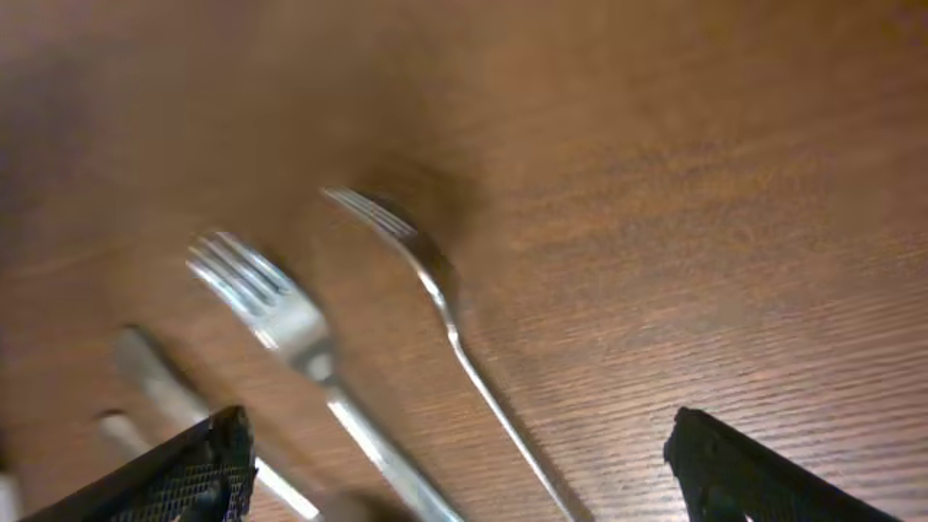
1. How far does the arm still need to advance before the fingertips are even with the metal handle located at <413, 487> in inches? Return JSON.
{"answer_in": 2.6}
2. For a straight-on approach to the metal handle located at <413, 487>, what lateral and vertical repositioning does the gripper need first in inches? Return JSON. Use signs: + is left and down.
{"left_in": 0.8, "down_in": 3.8}
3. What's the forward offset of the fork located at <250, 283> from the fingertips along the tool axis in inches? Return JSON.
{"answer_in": 4.3}
